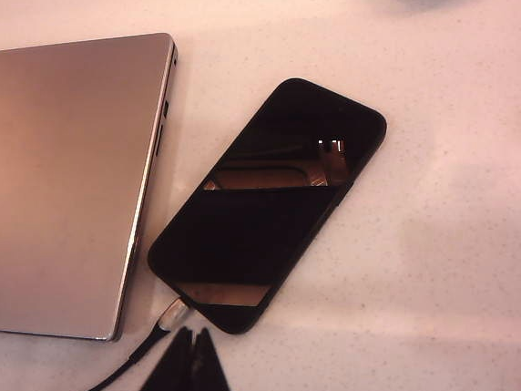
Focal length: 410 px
Prompt: Can I get the width of the phone near [270, 204] in meters? Just the number.
Response: 0.081

Prompt: What's the range from the camera to the phone near [270, 204] in meters? Just the number.
Response: 0.255

Prompt: Hey, which is nearer the camera, the closed silver laptop near [38, 176] or the speckled table near [430, 268]?
Response: speckled table

Prompt: What would a ruler say the phone near [270, 204] is, lengthwise in meters? Just the number.
Response: 0.164

Prompt: Give me the depth of the silvery connector near [173, 313]. Use meters. Just the number.
Response: 0.244

